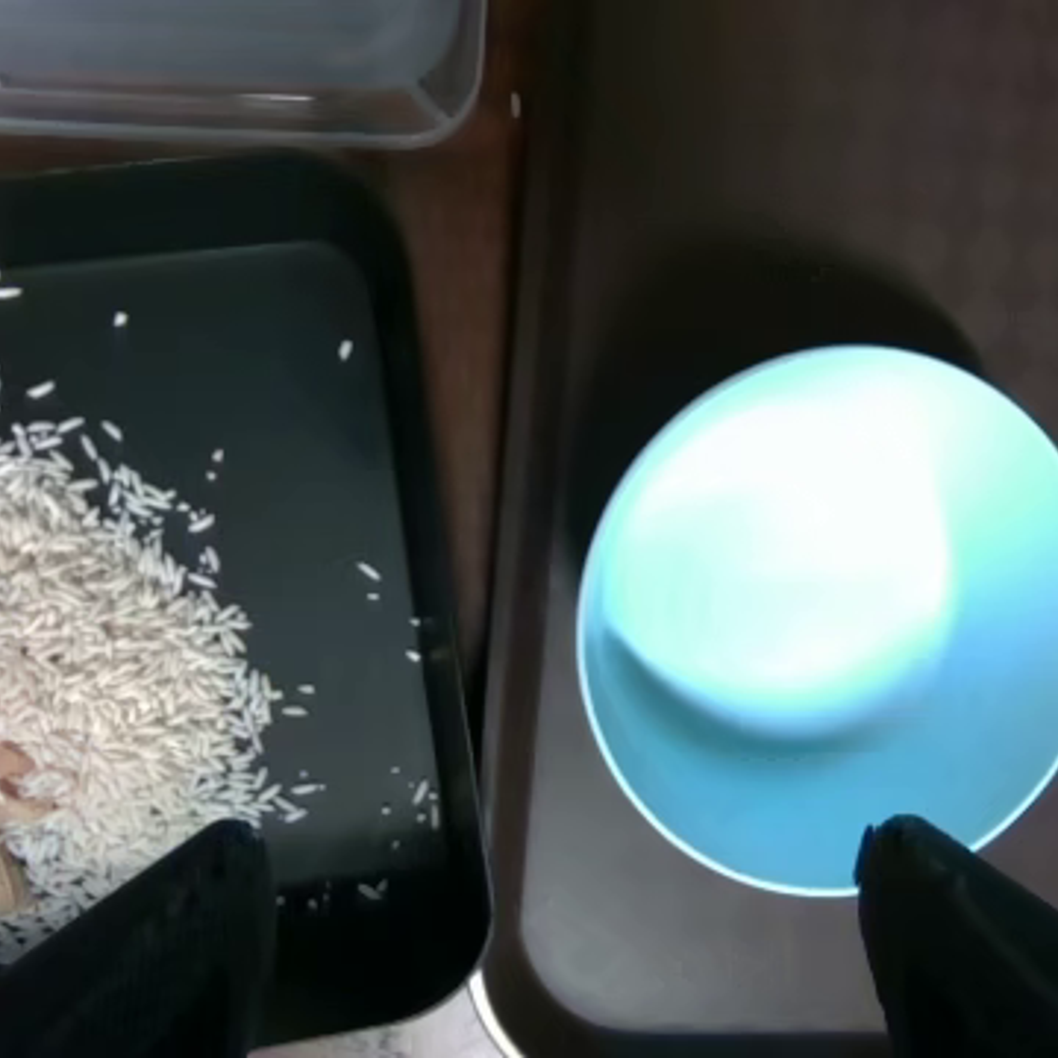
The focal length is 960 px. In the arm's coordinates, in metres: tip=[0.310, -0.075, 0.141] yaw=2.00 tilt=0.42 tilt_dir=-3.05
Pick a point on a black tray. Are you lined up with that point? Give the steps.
Black tray: at (201, 324)
Where the gripper would land: (466, 625)
Error right in the image ≈ -0.064 m
Error up in the image ≈ 0.073 m
Image right, in the arm's axes = (cos(yaw), sin(yaw)) = (cos(2.00), sin(2.00)) = (-0.416, 0.909)
Image up, in the arm's axes = (-sin(yaw), cos(yaw)) = (-0.909, -0.416)
Move = error right × image right + error up × image up = -0.064 × (-0.416, 0.909) + 0.073 × (-0.909, -0.416) = (-0.040, -0.089) m
Goal = tip + move = (0.310, -0.075) + (-0.040, -0.089) = (0.270, -0.164) m
Distance to move = √((-0.040)² + (-0.089)²) = 0.098 m
Lined up (within 0.02 m)? 0.098 ≥ 0.02, so no
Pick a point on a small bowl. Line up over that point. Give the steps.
Small bowl: at (841, 618)
Where the gripper would land: (466, 625)
Error right in the image ≈ 0.100 m
Error up in the image ≈ 0.002 m
Image right, in the arm's axes = (cos(yaw), sin(yaw)) = (cos(2.00), sin(2.00)) = (-0.416, 0.909)
Image up, in the arm's axes = (-sin(yaw), cos(yaw)) = (-0.909, -0.416)
Move = error right × image right + error up × image up = 0.100 × (-0.416, 0.909) + 0.002 × (-0.909, -0.416) = (-0.043, 0.090) m
Goal = tip + move = (0.310, -0.075) + (-0.043, 0.090) = (0.267, 0.015) m
Distance to move = √((-0.043)² + 0.090²) = 0.100 m
Lined up before the move (within 0.02 m)? 0.100 ≥ 0.02, so no
